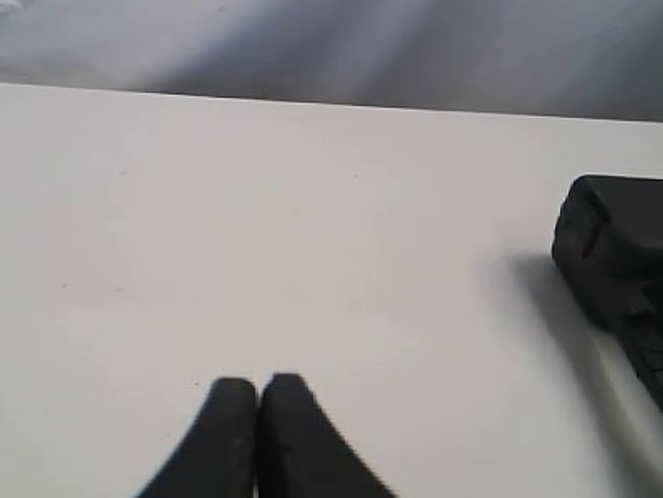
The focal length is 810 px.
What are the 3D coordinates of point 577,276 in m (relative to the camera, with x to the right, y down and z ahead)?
(0.136, 0.015, 0.473)

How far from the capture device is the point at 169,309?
17.16 inches

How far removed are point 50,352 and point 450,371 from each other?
201mm

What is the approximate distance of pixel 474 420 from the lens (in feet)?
1.283

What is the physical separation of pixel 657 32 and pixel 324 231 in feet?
1.863

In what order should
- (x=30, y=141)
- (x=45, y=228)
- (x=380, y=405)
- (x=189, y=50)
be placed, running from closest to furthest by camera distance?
(x=380, y=405)
(x=45, y=228)
(x=30, y=141)
(x=189, y=50)

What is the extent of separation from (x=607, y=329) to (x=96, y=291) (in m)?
0.280

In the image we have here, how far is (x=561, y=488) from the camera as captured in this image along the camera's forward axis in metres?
0.362

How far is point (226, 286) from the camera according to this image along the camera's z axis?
1.503 feet

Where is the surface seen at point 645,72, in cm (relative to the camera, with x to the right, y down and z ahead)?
(34.0, -19.3, 93.7)

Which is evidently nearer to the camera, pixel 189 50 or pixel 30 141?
pixel 30 141

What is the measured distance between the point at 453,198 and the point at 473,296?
0.373ft

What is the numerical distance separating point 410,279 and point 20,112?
35.0 centimetres

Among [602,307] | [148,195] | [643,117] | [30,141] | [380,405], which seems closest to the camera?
[380,405]

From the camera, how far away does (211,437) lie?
9.4 centimetres

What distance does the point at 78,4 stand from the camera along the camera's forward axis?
0.825 metres

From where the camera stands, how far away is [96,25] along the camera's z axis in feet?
2.755

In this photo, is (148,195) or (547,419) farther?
(148,195)

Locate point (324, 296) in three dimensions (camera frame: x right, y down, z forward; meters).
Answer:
(-0.004, 0.027, 0.460)

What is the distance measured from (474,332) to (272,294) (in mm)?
111

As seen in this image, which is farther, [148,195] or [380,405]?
[148,195]

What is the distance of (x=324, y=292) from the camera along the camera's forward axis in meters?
0.463

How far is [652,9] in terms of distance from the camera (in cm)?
89.7
